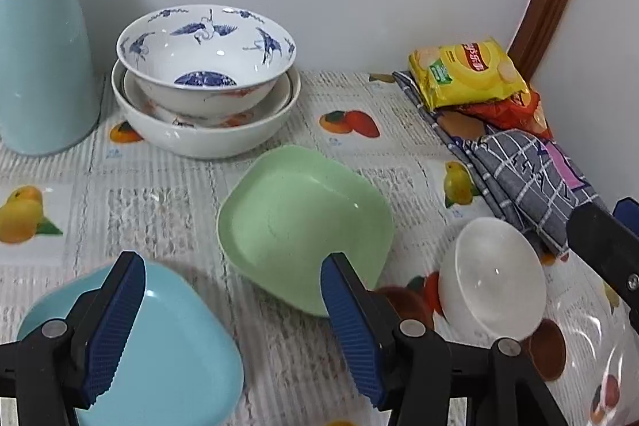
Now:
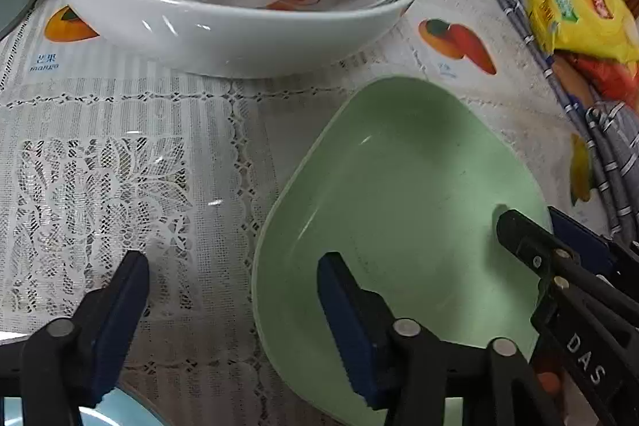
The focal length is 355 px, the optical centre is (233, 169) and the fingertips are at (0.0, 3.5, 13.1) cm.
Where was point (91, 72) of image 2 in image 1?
[139, 158]
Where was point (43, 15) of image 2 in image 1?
[106, 128]
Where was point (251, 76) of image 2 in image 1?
[217, 157]
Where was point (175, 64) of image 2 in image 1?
[180, 153]
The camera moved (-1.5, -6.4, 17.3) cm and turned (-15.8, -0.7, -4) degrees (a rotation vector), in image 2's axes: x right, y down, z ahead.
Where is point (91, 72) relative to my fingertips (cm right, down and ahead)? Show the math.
Same point in image 1: (139, 158)
Lens distortion: too large to triangulate
Depth ≈ 16.1 cm
Right of the camera ≈ -7.0 cm
Down from the camera ≈ -4.8 cm
From the fingertips = (right, down, depth) − fingertips = (-7.0, -4.8, 16.1) − (0.0, 3.5, 13.1) = (-7.0, -8.3, 3.0) cm
Between the fingers? no
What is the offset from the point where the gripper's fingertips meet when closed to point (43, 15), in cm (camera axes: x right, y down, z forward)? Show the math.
Same point in image 1: (106, 128)
Lens distortion: too large to triangulate
Depth ≈ 17.7 cm
Right of the camera ≈ -11.4 cm
Down from the camera ≈ -9.3 cm
From the fingertips = (right, down, depth) − fingertips = (-11.4, -9.3, 17.7) − (0.0, 3.5, 13.1) = (-11.4, -12.8, 4.6) cm
Between the fingers? no
